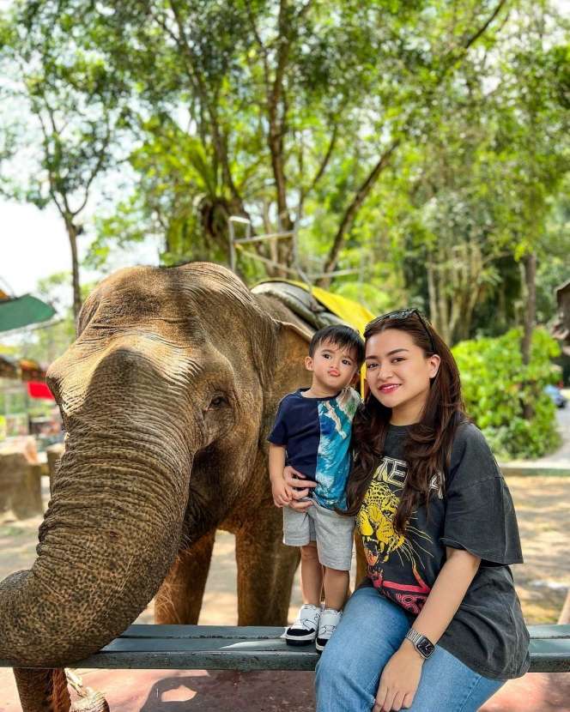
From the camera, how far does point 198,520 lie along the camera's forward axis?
2.66 m

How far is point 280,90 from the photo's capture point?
33.3 feet

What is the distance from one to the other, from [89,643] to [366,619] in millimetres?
741

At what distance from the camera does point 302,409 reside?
2.39m

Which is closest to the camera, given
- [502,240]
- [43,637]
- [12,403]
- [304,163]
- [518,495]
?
[43,637]

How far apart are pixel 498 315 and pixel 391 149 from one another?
34.5 feet

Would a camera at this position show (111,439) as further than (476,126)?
No

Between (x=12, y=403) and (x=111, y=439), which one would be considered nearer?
(x=111, y=439)

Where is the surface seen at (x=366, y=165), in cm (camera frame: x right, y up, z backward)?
(178, 417, -1595)

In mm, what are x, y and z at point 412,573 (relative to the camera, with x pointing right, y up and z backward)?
(356, -608, -2031)

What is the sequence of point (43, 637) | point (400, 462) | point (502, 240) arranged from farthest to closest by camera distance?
1. point (502, 240)
2. point (400, 462)
3. point (43, 637)

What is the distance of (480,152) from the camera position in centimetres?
1217

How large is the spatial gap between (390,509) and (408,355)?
1.46 feet

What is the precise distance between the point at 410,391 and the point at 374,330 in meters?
0.22

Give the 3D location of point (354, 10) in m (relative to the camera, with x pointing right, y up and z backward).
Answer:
(0.89, 4.47, -9.42)

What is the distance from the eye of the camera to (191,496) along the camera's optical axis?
260 centimetres

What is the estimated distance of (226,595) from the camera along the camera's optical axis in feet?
19.5

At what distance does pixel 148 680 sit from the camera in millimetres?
3527

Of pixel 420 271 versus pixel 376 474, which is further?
pixel 420 271

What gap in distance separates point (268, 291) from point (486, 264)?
655 inches

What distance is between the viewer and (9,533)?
8.73 meters

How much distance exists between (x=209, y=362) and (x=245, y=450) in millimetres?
504

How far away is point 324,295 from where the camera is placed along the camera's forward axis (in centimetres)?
450
